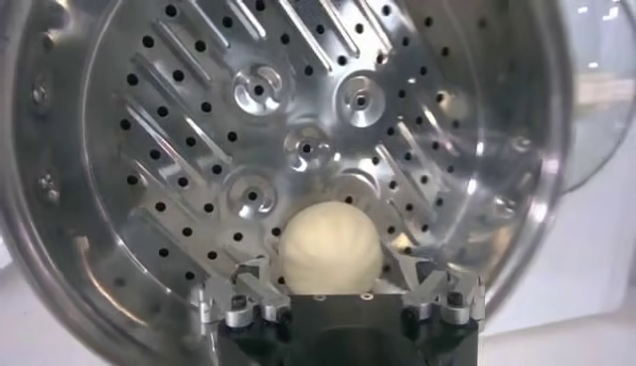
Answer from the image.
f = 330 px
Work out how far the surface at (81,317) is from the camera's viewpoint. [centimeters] 15.9
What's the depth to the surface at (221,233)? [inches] 9.4
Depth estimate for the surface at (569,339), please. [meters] 0.507
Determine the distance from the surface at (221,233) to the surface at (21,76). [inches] 5.5
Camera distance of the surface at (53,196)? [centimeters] 17.2
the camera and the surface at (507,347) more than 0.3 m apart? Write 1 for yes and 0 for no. 1
